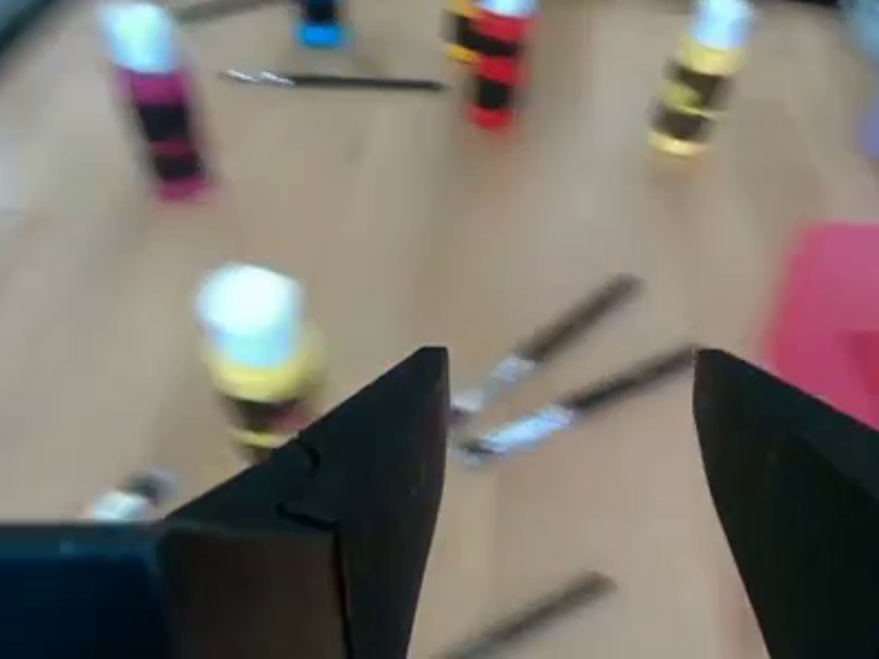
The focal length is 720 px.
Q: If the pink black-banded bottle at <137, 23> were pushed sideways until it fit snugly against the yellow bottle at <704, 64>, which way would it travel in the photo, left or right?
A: Right.
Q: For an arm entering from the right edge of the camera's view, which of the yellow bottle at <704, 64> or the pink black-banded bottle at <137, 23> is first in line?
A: The yellow bottle.
